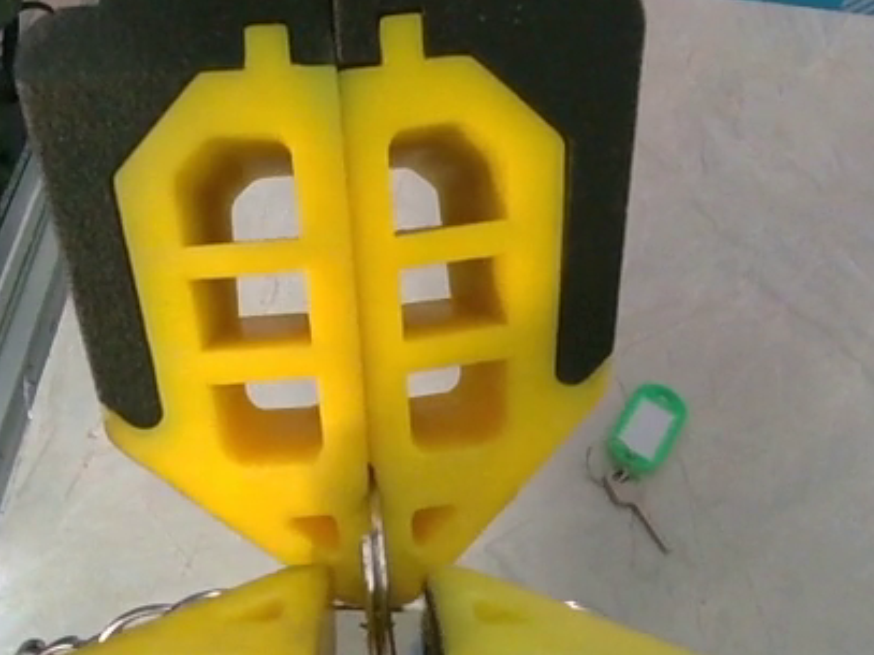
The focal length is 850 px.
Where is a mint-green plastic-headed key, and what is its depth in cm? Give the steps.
Position in the image: (653, 417)
Endpoints: (622, 417), (673, 443)
Span in the image = sqrt((673 - 622)^2 + (443 - 417)^2) = 57 px
Real span: about 2.2 cm
Distance from the camera = focal length * real span / span in the image = 850 * 2.2 / 57 = 32.8 cm
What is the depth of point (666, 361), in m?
0.360
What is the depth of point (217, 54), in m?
0.070
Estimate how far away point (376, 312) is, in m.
0.081
